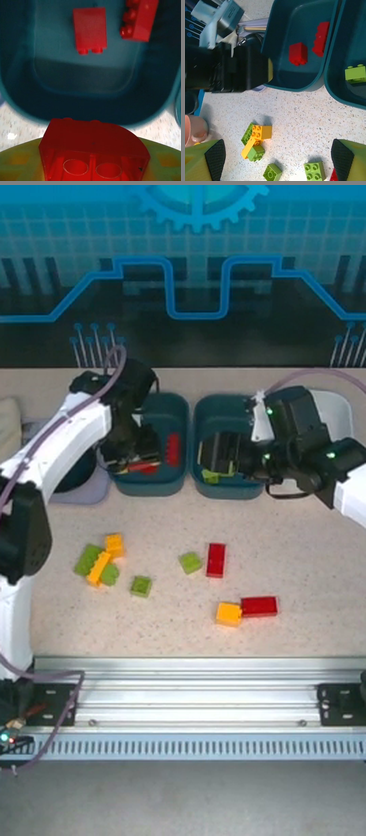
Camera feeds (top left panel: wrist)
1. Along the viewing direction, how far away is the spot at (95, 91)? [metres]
0.195m
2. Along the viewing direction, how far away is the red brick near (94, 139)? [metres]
0.070m
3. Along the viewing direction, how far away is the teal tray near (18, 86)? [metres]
0.147m
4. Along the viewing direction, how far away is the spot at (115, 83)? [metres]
0.197m
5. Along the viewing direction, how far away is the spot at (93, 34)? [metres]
0.146m
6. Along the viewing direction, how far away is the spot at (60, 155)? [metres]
0.068m
